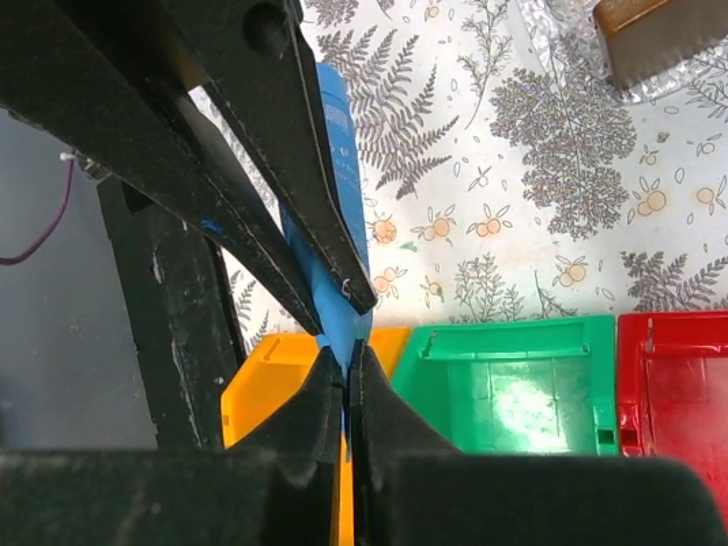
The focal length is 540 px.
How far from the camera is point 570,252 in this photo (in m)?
0.334

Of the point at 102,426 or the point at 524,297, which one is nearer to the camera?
the point at 524,297

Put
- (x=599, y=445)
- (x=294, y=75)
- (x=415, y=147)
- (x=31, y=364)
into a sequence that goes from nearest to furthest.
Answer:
(x=294, y=75) → (x=599, y=445) → (x=415, y=147) → (x=31, y=364)

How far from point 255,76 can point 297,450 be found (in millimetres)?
65

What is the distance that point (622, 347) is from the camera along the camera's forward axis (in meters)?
0.271

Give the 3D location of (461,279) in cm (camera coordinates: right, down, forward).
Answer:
(6.7, 0.5, 36.6)

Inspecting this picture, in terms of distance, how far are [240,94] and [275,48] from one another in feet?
0.034

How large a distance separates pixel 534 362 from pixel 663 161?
140 mm

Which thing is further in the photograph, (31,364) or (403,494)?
(31,364)

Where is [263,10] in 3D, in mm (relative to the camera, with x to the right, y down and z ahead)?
(-17, -44, 90)

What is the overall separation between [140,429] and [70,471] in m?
0.538

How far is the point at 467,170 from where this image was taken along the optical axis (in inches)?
14.53

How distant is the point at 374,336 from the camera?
1.139 feet

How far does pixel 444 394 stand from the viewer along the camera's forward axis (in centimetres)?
35.3

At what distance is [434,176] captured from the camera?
0.380 metres

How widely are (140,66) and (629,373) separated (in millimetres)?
249

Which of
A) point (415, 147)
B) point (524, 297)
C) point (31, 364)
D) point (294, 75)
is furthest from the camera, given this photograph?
point (31, 364)

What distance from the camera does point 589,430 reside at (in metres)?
0.318

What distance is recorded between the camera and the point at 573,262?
1.092 feet

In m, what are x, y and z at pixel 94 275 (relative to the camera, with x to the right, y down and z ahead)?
(-0.286, 0.003, 0.559)

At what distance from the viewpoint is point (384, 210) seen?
39.7 cm

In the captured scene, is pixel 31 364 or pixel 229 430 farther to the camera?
pixel 31 364

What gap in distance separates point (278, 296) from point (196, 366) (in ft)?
1.235
